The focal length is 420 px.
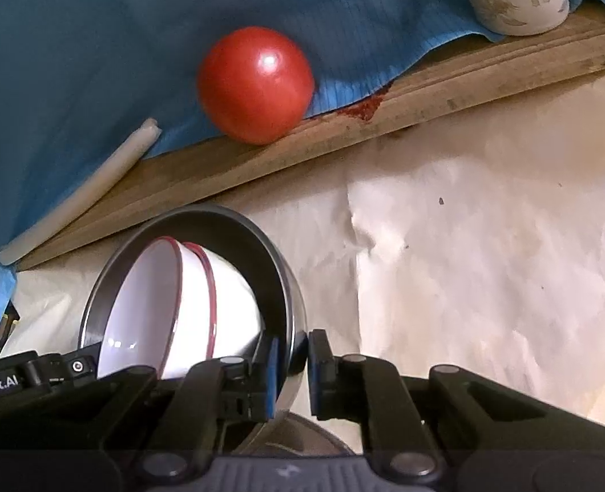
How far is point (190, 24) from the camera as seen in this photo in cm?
24.0

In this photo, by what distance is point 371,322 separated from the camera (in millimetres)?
237

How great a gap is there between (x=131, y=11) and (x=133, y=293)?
18.8cm

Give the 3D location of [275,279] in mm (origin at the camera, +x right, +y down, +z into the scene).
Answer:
(-9, 12, 148)

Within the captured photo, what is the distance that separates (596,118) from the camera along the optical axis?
0.195 metres

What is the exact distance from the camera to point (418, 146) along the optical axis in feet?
0.878

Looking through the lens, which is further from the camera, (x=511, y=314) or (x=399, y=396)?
(x=511, y=314)

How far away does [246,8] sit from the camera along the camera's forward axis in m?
0.231

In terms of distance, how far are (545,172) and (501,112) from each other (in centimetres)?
4.5

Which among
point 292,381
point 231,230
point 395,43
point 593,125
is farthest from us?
point 395,43

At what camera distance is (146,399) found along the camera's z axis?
0.264 ft

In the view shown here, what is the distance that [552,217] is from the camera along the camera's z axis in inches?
8.33

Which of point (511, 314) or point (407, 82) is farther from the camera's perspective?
point (407, 82)

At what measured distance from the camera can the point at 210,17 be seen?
0.235 m

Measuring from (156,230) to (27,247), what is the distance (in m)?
0.269

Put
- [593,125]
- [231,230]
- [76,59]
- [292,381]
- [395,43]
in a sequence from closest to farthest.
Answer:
[292,381]
[231,230]
[593,125]
[395,43]
[76,59]

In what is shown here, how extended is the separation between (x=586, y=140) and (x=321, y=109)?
6.51 inches

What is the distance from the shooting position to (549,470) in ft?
0.161

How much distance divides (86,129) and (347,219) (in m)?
0.238

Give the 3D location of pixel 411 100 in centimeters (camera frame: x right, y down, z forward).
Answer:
(6.1, -8.0, 22.0)

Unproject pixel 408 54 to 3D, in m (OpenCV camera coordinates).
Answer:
(0.062, -0.111, 0.223)

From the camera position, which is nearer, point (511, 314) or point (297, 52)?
point (511, 314)

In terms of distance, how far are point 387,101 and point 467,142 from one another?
0.063 meters
